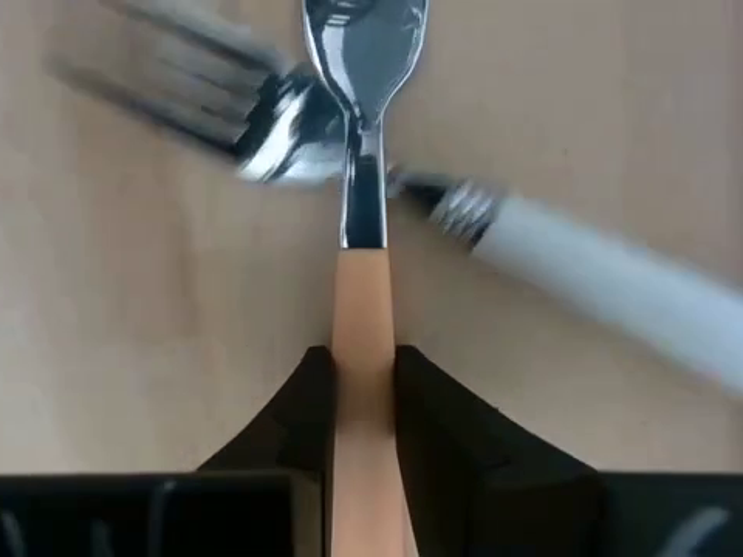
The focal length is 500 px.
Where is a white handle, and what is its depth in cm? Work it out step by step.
Pixel: (739, 339)
Opposite edges: (645, 342), (685, 267)
Size in pixels = √((685 - 645)² + (342 - 267)²) = 85 px
True size ≈ 1.5 cm
Distance = focal length · true size / size in pixels = 500 · 1.5 / 85 = 8.8 cm
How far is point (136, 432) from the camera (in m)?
0.112
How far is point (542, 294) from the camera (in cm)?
8.7
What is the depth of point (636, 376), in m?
0.089
